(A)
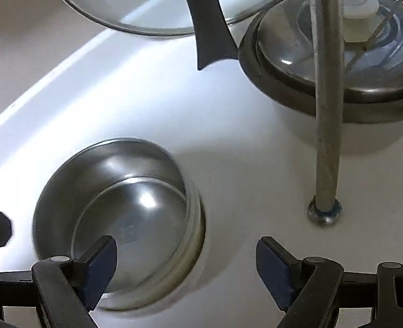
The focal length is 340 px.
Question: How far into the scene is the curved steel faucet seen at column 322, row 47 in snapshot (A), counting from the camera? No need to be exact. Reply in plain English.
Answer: Around 0.16 meters.

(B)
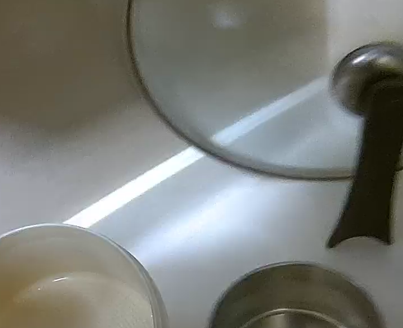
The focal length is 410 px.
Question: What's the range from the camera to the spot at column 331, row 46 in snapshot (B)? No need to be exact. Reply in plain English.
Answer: Close to 0.47 meters.

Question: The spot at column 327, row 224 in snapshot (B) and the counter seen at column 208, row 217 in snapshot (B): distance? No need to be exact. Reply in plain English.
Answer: I get 0.11 meters.

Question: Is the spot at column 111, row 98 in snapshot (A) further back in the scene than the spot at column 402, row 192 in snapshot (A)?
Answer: yep

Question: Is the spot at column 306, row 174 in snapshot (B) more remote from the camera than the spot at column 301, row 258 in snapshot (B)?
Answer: yep

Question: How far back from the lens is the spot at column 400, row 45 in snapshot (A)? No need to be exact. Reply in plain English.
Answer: Maybe 0.24 meters.

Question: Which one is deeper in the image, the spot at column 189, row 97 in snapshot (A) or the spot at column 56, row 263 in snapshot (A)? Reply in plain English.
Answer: Looks like the spot at column 189, row 97 in snapshot (A).

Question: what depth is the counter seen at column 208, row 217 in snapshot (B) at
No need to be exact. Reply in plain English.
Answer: I'd estimate 0.39 meters.

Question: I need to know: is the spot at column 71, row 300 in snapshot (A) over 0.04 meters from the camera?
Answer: yep

